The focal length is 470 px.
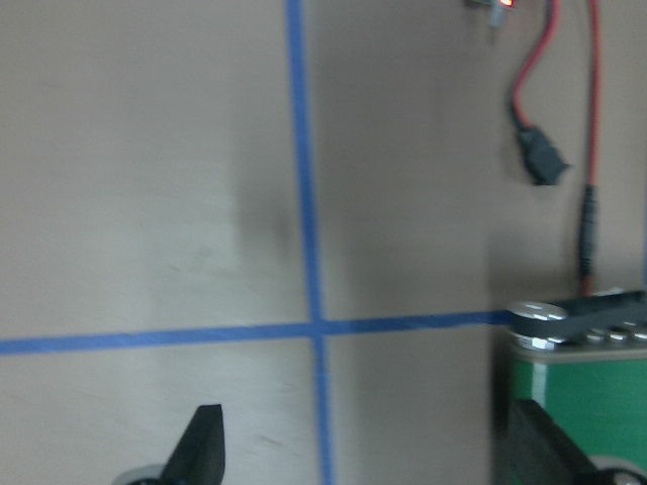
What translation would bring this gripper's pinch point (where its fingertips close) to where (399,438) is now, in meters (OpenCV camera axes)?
(0.039, 0.078, 0.167)

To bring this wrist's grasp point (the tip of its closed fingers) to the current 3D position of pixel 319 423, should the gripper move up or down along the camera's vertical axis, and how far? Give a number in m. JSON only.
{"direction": "down", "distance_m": 0.065}

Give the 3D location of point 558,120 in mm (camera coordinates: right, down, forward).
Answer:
(151, -81, 306)

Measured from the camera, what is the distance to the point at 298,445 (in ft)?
1.054

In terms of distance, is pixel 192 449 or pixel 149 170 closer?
pixel 192 449

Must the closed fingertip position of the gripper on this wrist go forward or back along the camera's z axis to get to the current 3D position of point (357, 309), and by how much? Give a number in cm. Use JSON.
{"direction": "forward", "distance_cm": 15.0}

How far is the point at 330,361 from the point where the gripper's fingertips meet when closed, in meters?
0.156

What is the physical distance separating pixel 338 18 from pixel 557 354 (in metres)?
0.229

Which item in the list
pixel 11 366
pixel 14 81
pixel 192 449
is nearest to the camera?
pixel 192 449

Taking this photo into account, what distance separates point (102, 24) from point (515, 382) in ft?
1.019

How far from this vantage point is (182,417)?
0.310 metres

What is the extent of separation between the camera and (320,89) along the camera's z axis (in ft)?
0.940

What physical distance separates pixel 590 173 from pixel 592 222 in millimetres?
33

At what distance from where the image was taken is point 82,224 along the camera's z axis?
0.284m

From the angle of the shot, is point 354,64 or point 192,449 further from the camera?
point 354,64

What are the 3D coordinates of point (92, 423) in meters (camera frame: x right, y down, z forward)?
(-0.152, 0.117, 0.304)

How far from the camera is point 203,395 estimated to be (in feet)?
1.013

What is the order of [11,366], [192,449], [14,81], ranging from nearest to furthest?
[192,449] < [14,81] < [11,366]

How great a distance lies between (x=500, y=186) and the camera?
30.8cm

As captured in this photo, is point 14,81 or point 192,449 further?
point 14,81

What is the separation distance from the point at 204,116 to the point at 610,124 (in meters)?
0.263

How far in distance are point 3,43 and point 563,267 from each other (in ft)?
1.224

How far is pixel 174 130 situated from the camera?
0.922 feet

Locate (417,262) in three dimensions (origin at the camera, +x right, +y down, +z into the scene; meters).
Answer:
(0.060, 0.012, 0.310)

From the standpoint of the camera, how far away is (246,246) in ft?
0.972

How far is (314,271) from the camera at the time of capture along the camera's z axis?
0.304 m

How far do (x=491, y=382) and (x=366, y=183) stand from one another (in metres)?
0.165
